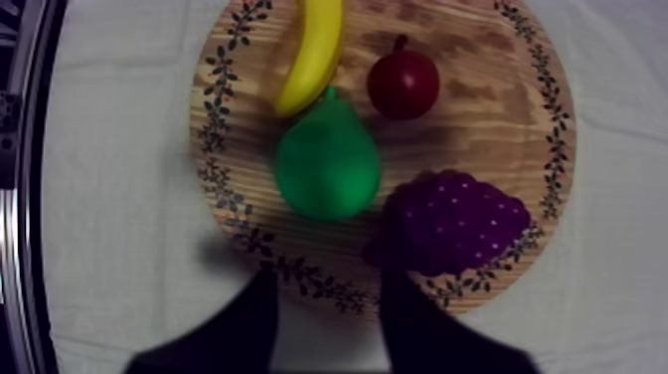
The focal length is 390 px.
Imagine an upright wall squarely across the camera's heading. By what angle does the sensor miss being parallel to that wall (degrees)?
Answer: 85 degrees
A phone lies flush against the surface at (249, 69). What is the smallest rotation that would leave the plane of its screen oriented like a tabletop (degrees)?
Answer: 6 degrees
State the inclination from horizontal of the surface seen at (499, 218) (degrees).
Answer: 17 degrees
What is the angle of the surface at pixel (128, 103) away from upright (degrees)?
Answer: 90 degrees
